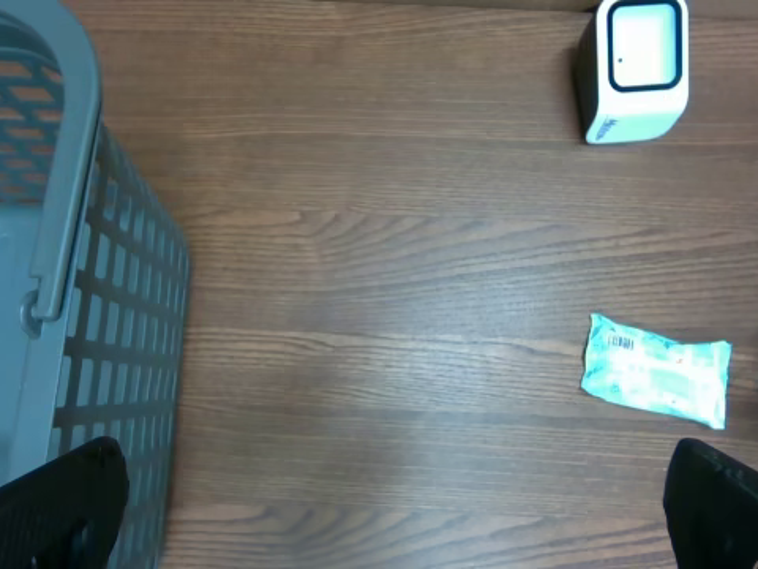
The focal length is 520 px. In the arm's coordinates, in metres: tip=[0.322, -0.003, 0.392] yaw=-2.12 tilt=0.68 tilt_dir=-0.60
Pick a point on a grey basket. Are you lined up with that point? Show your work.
Grey basket: pixel (35, 253)
Spot straight below the gripper: (371, 415)
Offset right in the picture: about -0.150 m
Offset up in the picture: about 0.074 m
Picture right, in the arm's axes = (cos(yaw), sin(yaw)) = (cos(-2.12), sin(-2.12)) = (-0.522, -0.853)
Picture up, in the arm's axes = (-sin(yaw), cos(yaw)) = (0.853, -0.522)
Move = offset right * picture right + offset up * picture up = -0.150 * (-0.522, -0.853) + 0.074 * (0.853, -0.522) = (0.141, 0.089) m
Target = tip + move = (0.322, -0.003) + (0.141, 0.089) = (0.463, 0.086) m
Length of the move = sqrt(0.141^2 + 0.089^2) = 0.167 m
Lined up (within 0.02 m)? 0.167 >= 0.02, so no
